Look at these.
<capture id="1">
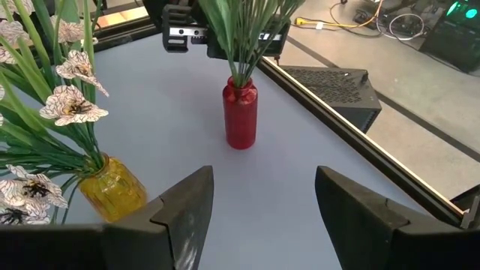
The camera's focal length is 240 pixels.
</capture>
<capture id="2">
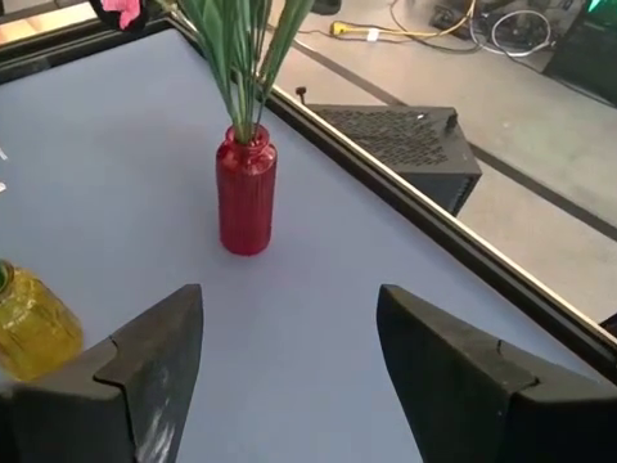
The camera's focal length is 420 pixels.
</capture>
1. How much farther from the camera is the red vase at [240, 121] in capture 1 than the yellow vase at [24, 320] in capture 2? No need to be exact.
0.07 meters.
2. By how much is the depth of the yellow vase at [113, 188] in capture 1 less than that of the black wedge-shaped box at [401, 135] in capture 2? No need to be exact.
0.69 meters.
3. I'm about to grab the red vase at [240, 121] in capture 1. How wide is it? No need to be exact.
0.05 meters.
